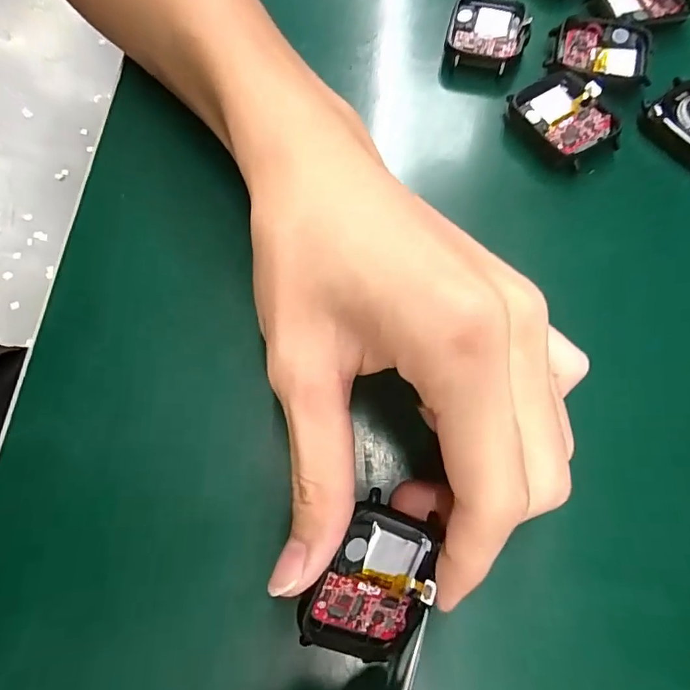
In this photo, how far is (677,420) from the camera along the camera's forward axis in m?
0.244

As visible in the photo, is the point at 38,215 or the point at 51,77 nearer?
the point at 38,215

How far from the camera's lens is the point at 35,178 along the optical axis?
1126 millimetres

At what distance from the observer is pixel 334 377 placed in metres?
0.130

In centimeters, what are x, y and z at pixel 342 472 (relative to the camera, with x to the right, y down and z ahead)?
(-0.1, 3.6, 12.8)

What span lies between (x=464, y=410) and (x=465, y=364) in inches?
0.45

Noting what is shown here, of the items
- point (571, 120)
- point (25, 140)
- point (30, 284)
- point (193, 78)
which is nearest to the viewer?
point (193, 78)

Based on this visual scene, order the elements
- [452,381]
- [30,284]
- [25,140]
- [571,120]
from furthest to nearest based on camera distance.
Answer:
1. [25,140]
2. [30,284]
3. [571,120]
4. [452,381]

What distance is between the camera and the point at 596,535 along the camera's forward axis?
24.5cm

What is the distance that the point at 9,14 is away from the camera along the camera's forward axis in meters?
1.335

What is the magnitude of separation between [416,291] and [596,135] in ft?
0.509

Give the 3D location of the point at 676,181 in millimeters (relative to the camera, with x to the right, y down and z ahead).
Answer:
(152, -75, 208)

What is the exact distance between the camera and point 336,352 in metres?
0.128

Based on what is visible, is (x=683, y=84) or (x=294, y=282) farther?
(x=683, y=84)

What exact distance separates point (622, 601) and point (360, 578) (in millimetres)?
174

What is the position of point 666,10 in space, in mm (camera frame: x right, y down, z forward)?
(161, -168, 227)

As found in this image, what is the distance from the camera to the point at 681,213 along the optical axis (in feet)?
0.702

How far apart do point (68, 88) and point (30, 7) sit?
1.219ft

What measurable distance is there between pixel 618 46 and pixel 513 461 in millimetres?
223

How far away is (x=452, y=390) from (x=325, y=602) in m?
0.078

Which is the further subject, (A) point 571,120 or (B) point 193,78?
(A) point 571,120

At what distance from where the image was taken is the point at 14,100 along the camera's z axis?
46.90 inches

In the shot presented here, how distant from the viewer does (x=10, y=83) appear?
47.37 inches
